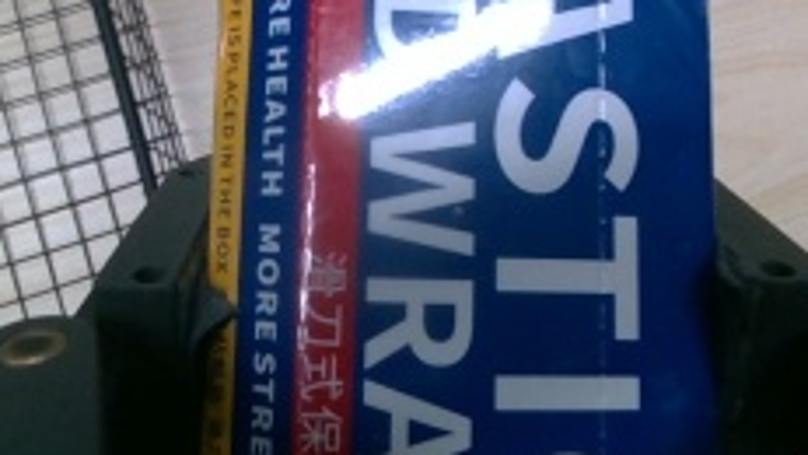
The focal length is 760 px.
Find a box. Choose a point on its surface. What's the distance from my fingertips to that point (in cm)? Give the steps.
Where the fingertips would meet: pixel (421, 208), depth ≈ 11.4 cm
Box: pixel (463, 421), depth ≈ 7.3 cm
Ahead = object depth − fingertip depth = 7.3 − 11.4 = -4.1 cm
Right of the fingertips ≈ 0.1 cm
Down from the fingertips ≈ 1.8 cm
Distance = √(ahead² + right² + down²) = √((-4.1)² + 0.1² + 1.8²) = 4.5 cm
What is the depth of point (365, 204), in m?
0.074
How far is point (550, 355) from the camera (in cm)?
7.4
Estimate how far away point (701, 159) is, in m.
0.079
